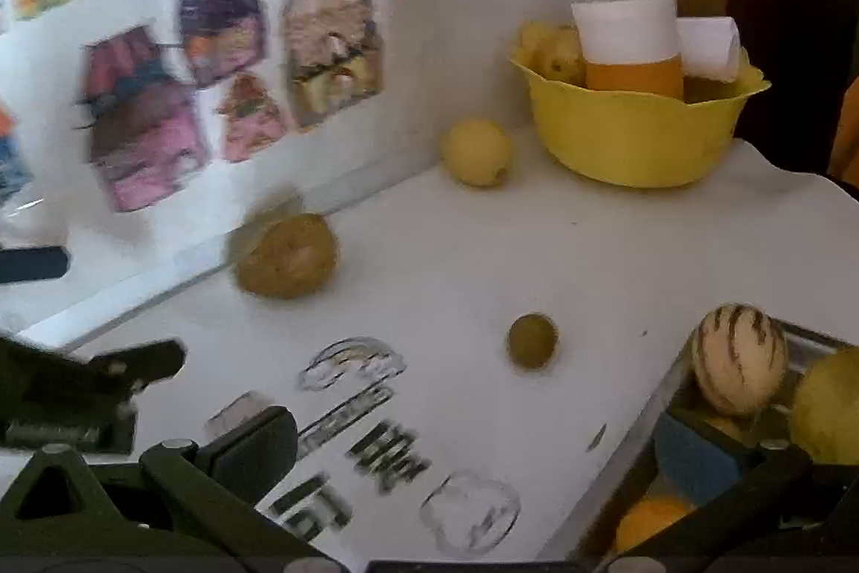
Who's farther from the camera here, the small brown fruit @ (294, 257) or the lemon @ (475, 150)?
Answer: lemon
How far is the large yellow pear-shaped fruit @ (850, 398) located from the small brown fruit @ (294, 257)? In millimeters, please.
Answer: 312
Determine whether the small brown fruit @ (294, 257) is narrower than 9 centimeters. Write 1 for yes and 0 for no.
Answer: 1
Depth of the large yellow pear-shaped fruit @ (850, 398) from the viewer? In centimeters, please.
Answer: 20.3
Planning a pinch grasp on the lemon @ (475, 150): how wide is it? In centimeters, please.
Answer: 5.7
